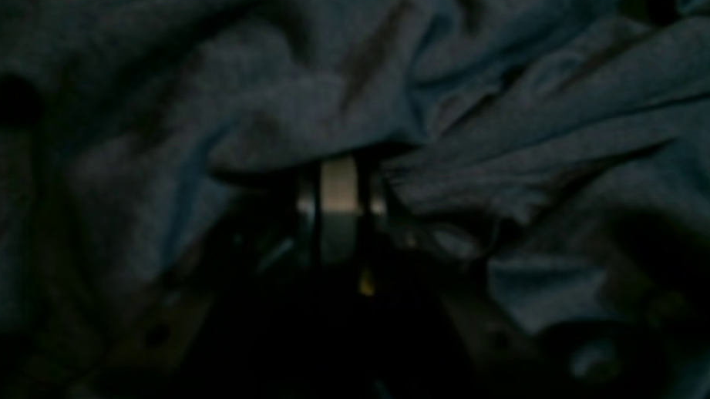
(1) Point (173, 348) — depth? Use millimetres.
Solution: approximately 58 millimetres
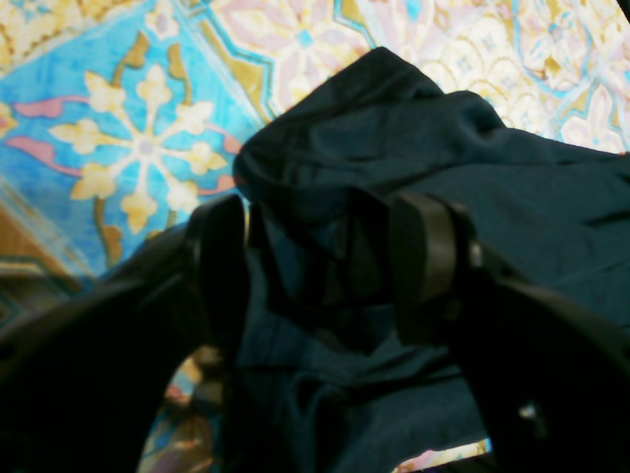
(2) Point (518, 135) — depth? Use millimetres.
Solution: approximately 214 millimetres
